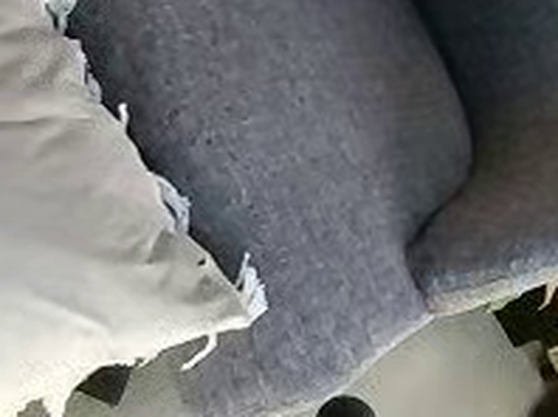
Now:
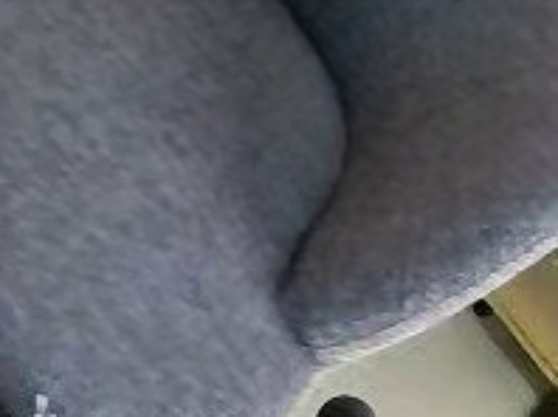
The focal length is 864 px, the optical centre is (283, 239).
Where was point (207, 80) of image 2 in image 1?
[380, 82]
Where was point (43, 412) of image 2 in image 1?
[247, 264]
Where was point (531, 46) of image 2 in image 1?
out of view
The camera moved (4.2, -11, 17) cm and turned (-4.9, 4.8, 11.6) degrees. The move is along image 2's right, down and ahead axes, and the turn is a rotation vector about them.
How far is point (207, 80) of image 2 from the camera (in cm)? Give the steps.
Same point in image 1: (380, 82)
Lens distortion: small
Corrected for the turn = (380, 82) rotated by (4.9, -4.8, -11.6) degrees = (267, -4)
Parallax in y = -4 - 80 = -84 px
Pixels from centre = -4 - 239 = -243 px
Depth = (focal length × move down - pixels from centre × move ahead) / parallax = (864 × (-11) - (-243) × 17) / (-84) = (-9504 - (-4131)) / (-84) = -5373 / (-84) = 64.0 cm
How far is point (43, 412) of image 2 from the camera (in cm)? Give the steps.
Same point in image 1: (247, 264)
Lens distortion: small
Corrected for the turn = (247, 264) rotated by (4.9, -4.8, -11.6) degrees = (173, 205)
Parallax in y = 205 - 412 = -207 px
Pixels from centre = 205 - 239 = -34 px
Depth = (focal length × move down - pixels from centre × move ahead) / parallax = (864 × (-11) - (-34) × 17) / (-207) = (-9504 - (-578)) / (-207) = -8926 / (-207) = 43.1 cm
